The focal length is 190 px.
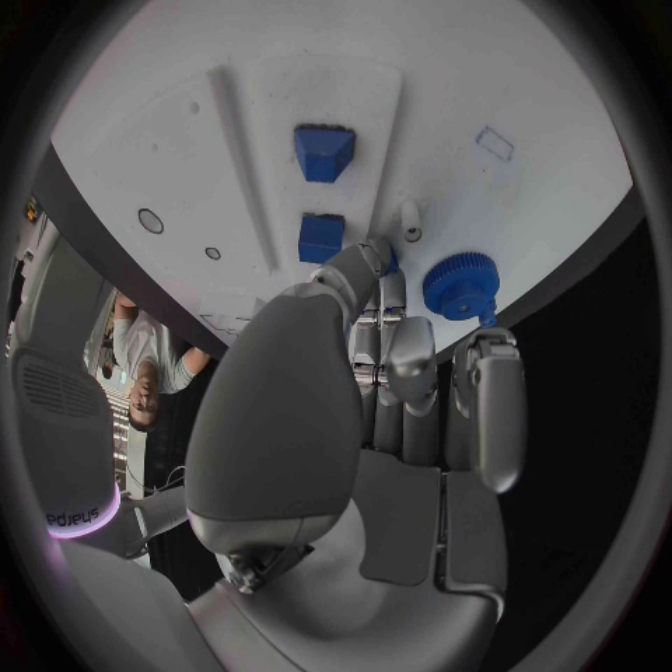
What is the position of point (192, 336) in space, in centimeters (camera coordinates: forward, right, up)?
(33.8, -31.4, 0.3)

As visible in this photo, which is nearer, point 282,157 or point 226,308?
point 282,157

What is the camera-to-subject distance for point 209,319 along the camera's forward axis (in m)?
0.182

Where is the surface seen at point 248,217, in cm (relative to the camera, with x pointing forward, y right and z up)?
(9.1, -5.0, 5.4)

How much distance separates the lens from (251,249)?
0.113m

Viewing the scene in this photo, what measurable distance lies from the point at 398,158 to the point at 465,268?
0.071m

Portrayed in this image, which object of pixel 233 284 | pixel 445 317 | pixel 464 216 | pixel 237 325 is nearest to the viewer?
pixel 464 216

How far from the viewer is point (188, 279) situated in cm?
15.5

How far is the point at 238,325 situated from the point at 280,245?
0.115 metres

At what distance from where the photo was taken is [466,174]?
0.064 metres

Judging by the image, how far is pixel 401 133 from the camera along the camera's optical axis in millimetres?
58

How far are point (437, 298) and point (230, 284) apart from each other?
18.4cm

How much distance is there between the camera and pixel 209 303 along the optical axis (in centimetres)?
17.4

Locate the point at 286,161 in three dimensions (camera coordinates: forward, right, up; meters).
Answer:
(0.066, -0.022, 0.060)

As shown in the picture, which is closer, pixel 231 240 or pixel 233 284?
pixel 231 240

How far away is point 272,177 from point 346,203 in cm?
3.6

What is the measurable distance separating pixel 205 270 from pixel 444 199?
174 mm

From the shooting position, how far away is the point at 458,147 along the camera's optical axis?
0.056 meters

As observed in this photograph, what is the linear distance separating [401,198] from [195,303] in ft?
0.793

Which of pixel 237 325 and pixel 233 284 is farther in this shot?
pixel 237 325

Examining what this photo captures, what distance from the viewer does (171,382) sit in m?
0.770

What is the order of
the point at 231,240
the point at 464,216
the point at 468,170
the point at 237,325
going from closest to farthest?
1. the point at 468,170
2. the point at 464,216
3. the point at 231,240
4. the point at 237,325

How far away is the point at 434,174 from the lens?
0.227 feet
